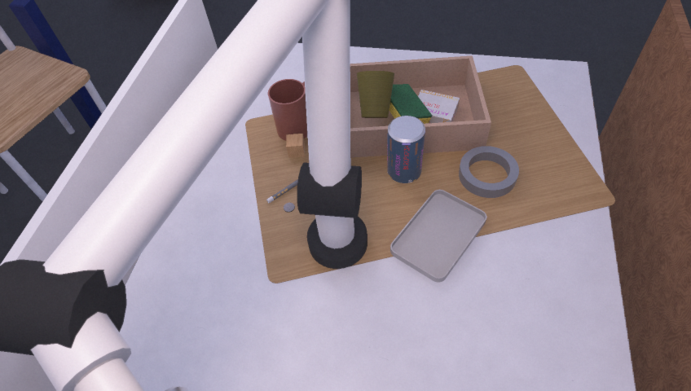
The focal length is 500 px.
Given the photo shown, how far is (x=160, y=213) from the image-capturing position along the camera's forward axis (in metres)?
0.461

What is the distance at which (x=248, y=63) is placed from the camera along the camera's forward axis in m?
0.503

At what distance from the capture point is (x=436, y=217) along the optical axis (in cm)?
90.0

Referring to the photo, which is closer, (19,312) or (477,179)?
(19,312)

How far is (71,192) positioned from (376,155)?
1.823 feet

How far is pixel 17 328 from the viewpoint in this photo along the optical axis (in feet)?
1.303

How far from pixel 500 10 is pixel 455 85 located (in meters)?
1.801

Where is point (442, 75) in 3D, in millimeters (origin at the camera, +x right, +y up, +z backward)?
(210, 262, -1084)

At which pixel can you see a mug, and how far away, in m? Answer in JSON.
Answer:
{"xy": [288, 112], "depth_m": 0.975}

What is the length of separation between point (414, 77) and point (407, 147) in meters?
0.282

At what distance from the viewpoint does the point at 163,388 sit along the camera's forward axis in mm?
752

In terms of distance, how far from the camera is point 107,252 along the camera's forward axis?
431 mm

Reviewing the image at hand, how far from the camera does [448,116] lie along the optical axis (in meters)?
1.016

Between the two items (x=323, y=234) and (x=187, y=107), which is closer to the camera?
(x=187, y=107)

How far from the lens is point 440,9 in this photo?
8.820 ft

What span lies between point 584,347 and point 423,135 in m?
0.419

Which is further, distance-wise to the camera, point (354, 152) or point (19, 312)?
point (354, 152)

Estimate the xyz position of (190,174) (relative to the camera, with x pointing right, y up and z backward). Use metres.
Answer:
(-0.149, 0.020, -0.476)

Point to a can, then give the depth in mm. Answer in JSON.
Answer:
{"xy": [405, 148], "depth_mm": 872}

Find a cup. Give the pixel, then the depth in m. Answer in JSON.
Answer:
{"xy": [375, 93], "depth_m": 0.961}
